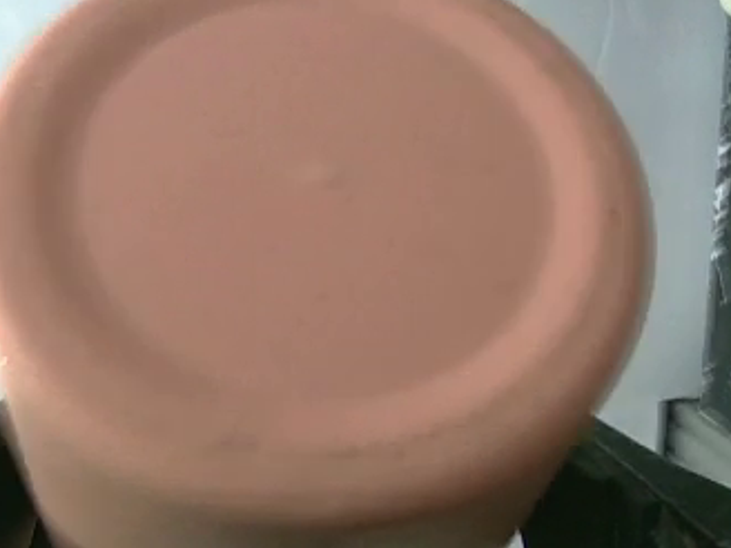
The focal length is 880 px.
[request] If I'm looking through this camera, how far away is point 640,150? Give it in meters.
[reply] Close to 0.763 m.
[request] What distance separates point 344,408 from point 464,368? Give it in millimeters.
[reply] About 11 mm, straight-line.
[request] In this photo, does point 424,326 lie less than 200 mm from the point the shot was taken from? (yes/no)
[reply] Yes
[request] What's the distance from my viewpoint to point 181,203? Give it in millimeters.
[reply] About 84 mm.
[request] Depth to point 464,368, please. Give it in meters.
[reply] About 0.079 m.
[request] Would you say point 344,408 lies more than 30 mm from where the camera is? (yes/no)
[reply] Yes
